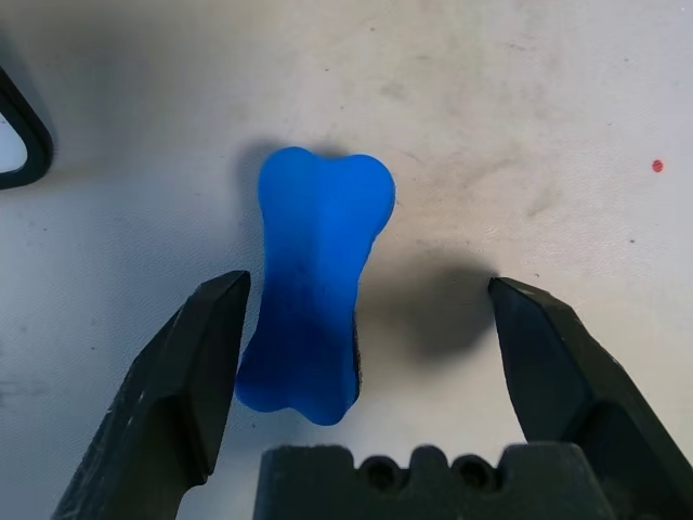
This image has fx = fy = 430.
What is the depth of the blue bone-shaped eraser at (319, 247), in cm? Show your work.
Actual size ≈ 6.9 cm
Endpoints: (300, 413), (330, 158)
Size in the image = √((330 - 300)² + (413 - 158)²) = 257 px
Depth = focal length · actual size / size in the image = 430 · 6.9 / 257 = 11.5 cm
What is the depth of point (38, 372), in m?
0.142
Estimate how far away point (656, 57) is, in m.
0.118
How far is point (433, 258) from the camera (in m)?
0.130
